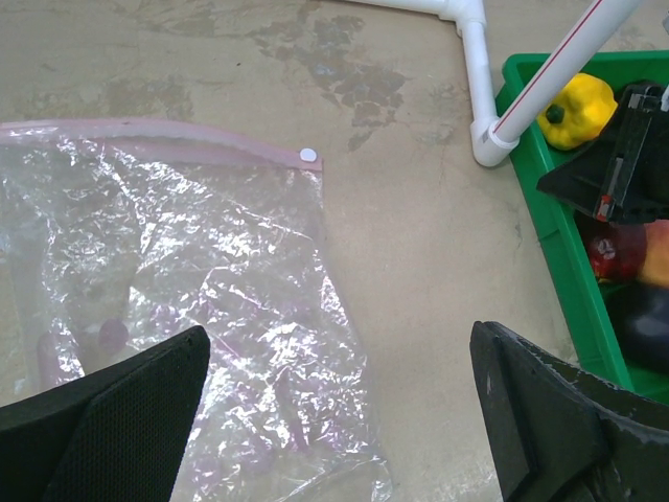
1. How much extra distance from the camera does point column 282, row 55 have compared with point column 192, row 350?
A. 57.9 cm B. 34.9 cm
B
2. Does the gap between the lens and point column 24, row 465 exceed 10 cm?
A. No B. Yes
A
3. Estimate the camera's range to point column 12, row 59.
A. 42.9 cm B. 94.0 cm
A
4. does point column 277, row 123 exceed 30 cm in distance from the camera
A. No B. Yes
B
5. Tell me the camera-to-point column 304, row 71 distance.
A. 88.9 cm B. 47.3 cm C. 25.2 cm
B
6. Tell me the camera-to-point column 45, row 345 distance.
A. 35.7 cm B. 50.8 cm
A
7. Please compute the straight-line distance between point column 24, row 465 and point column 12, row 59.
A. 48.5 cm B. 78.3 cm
A
